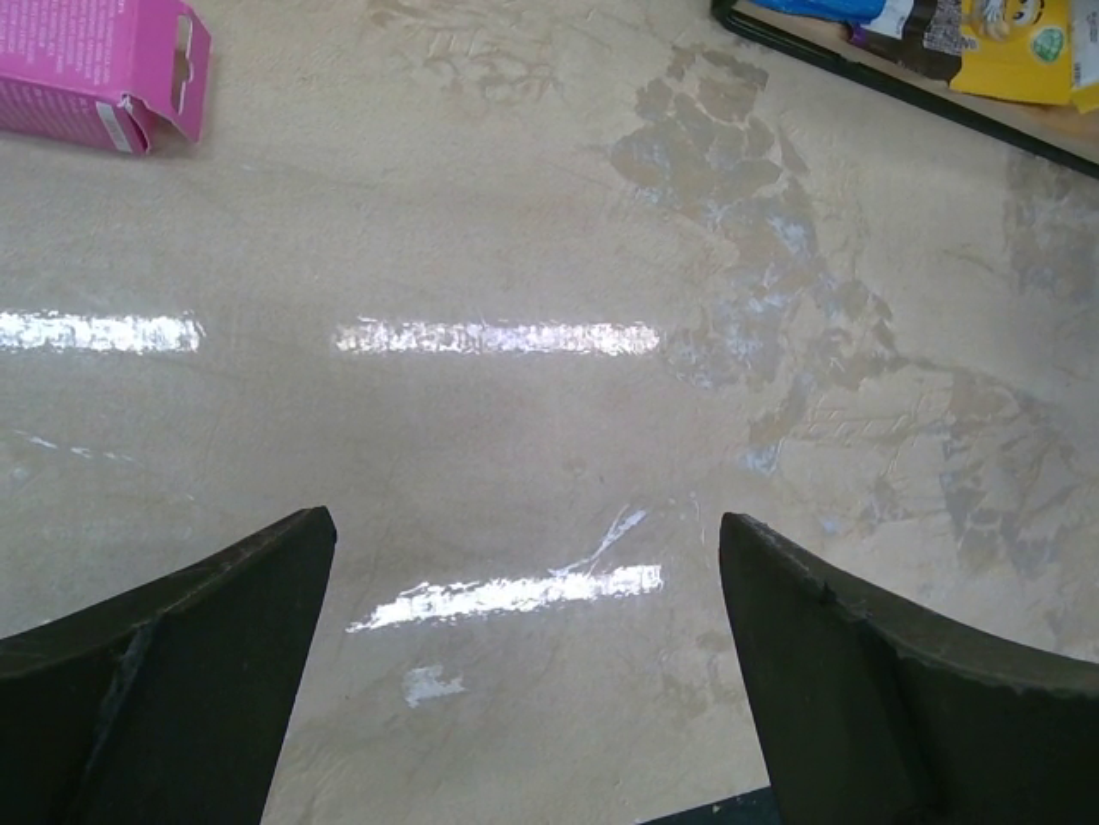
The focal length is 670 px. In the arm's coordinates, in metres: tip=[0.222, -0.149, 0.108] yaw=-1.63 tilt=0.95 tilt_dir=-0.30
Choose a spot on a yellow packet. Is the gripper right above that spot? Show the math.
Yellow packet: pixel (1017, 55)
Spot straight below the gripper: (444, 503)
Gap right in the image ≈ 0.265 m
Gap up in the image ≈ 0.211 m
Image right, in the arm's axes = (cos(yaw), sin(yaw)) = (cos(-1.63), sin(-1.63)) = (-0.059, -0.998)
Image up, in the arm's axes = (-sin(yaw), cos(yaw)) = (0.998, -0.059)
Move = gap right × image right + gap up × image up = 0.265 × (-0.059, -0.998) + 0.211 × (0.998, -0.059) = (0.195, -0.277) m
Goal = tip + move = (0.222, -0.149) + (0.195, -0.277) = (0.417, -0.426) m
Length of the move = √(0.195² + (-0.277)²) = 0.339 m
Lined up (within 0.02 m)? 0.339 ≥ 0.02, so no
